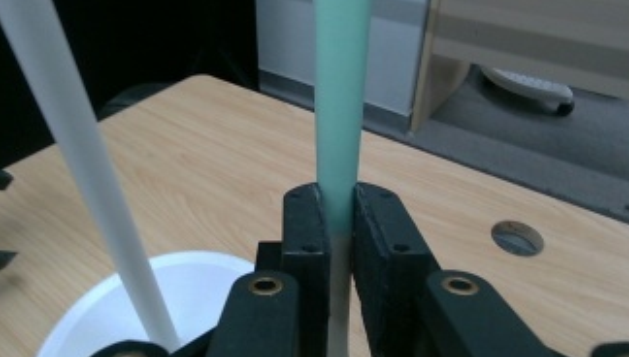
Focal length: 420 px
Which one is closer to the lens, the spot at [313, 336] or the spot at [354, 216], in this image?
The closer one is the spot at [313, 336].
What's the depth of the teal handle seen at [340, 105] in this frame? Measure in cm.
Approximately 8.7 cm.
If I drew a straight line from the spot at [354, 216] to the teal handle seen at [340, 105], how long would it be? Measure in cm.
Estimated: 2.8 cm.
From the camera's point of view, is the spot at [569, 82] more than 58 cm away?
Yes
Please give distance of the spot at [94, 266] from the spot at [501, 88]. Measure in cm.
Around 181.8 cm, point to point.
Give the depth of the spot at [449, 146] relative to the camera. Measure in cm.
It's 150.5 cm away.
